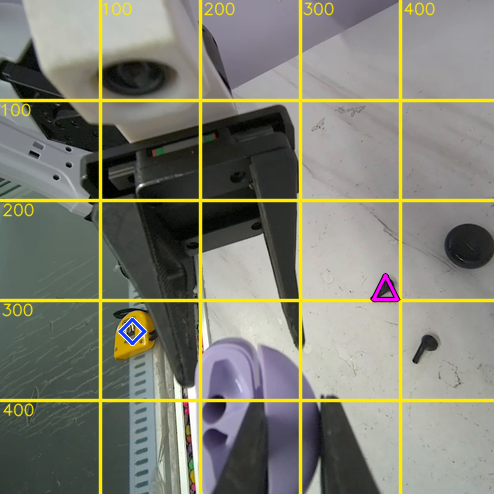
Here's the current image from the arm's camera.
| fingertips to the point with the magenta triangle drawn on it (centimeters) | 28.3 |
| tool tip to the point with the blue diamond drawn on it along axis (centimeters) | 25.9 |
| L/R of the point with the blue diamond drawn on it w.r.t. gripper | left |
